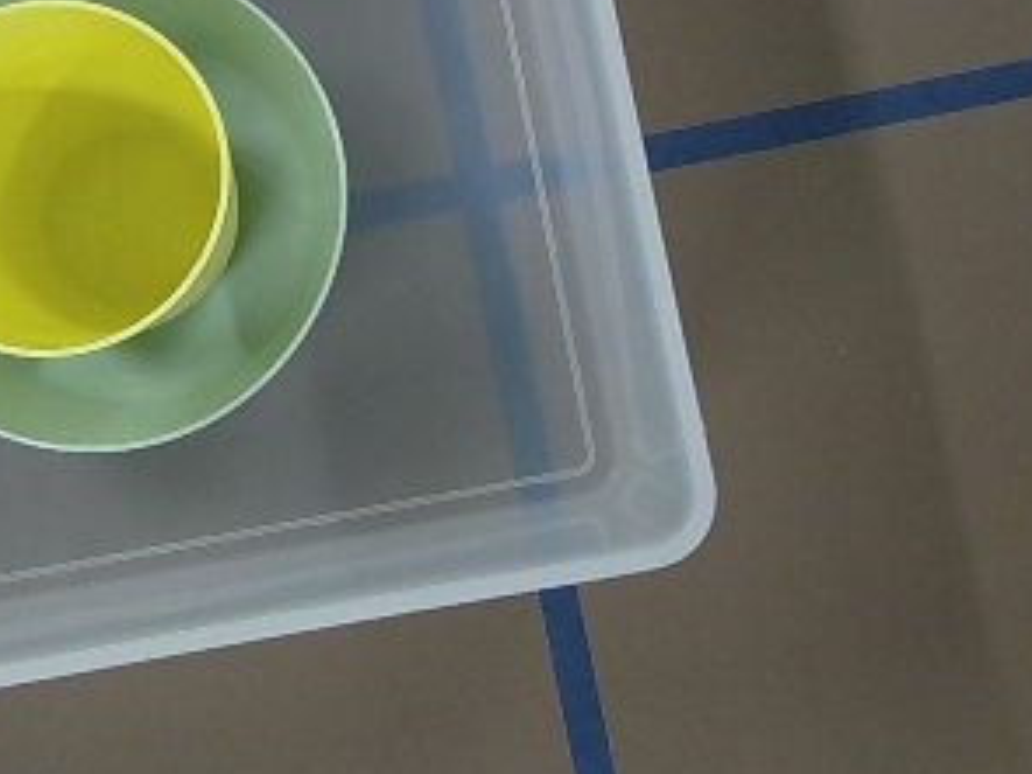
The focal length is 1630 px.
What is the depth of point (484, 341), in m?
0.424
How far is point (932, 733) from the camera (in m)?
0.410
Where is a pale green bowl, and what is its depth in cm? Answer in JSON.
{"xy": [173, 379], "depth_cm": 41.3}
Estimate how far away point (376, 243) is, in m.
0.427
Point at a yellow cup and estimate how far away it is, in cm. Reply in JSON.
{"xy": [50, 162], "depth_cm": 41.8}
